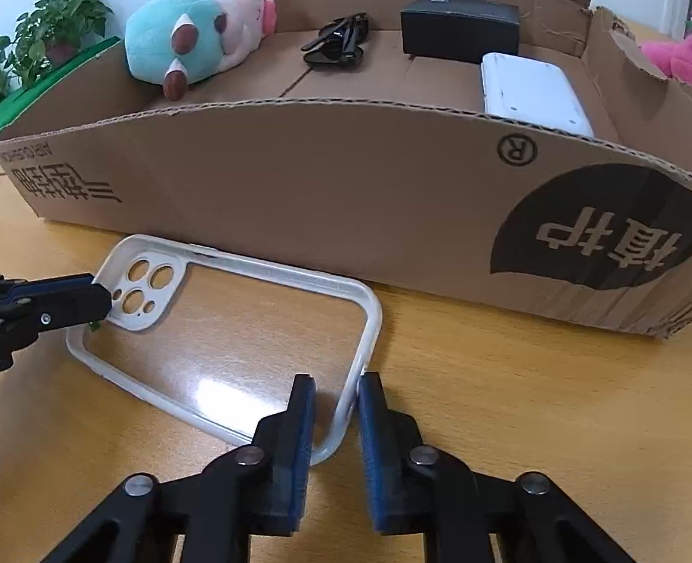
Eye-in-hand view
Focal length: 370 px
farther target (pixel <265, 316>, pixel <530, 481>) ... Pixel <265, 316>.
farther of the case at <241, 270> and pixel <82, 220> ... Pixel <82, 220>.
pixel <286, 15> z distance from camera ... 0.354m.
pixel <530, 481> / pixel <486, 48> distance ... 0.308m.
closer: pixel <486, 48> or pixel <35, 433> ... Pixel <35, 433>.
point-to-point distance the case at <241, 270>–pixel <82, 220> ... 0.138m.
